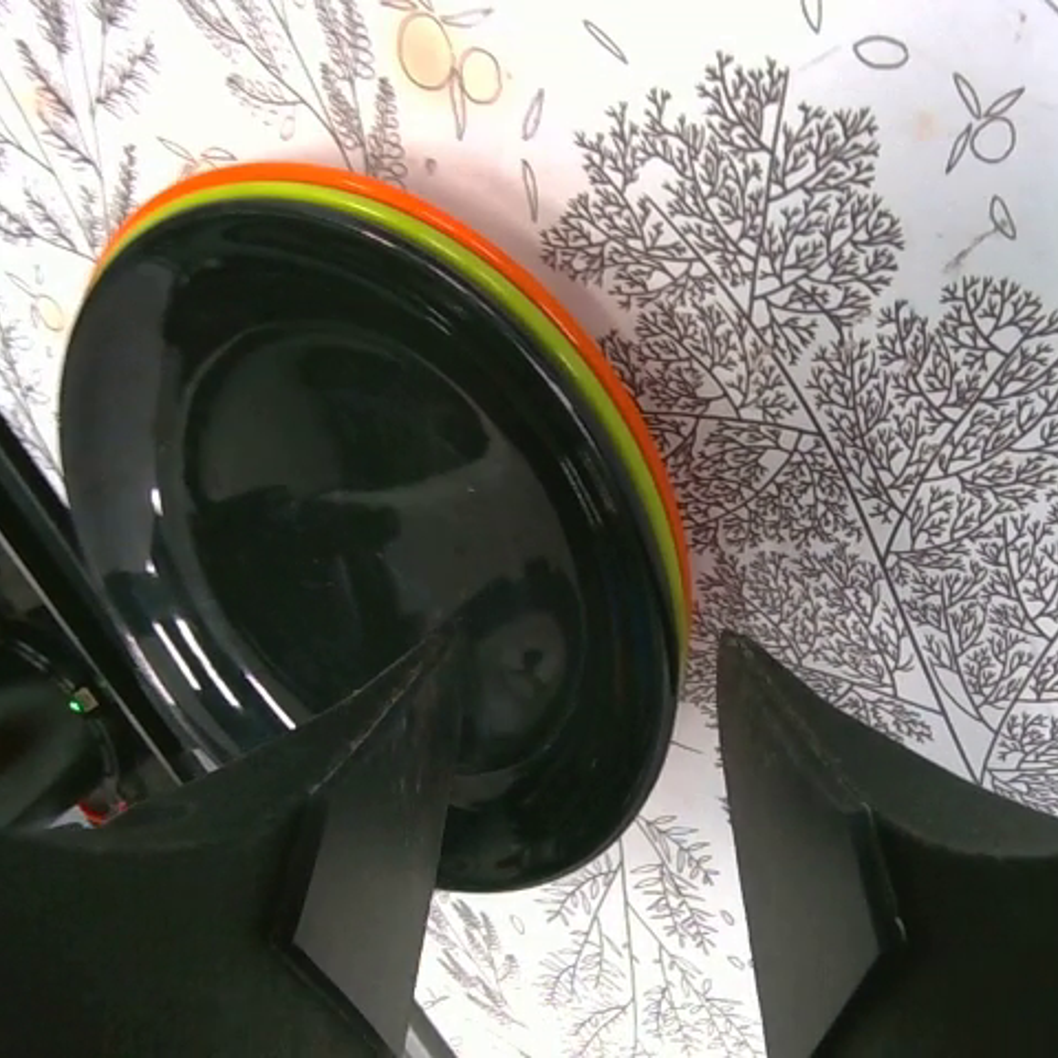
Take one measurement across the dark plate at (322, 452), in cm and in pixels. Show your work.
True size ≈ 14.5 cm
Opposite edges: (162, 226), (567, 869)
Size in pixels = √((567 − 162)² + (869 − 226)²) = 760 px
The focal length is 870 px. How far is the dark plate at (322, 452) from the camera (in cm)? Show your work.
Distance from the camera = focal length × true size / size in pixels = 870 × 14.5 / 760 = 16.6 cm
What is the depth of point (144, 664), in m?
0.217
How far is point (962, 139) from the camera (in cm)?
12.2
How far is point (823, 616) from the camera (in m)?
0.168
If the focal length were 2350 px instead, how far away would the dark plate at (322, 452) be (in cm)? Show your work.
Distance from the camera = focal length × true size / size in pixels = 2350 × 14.5 / 760 = 44.8 cm
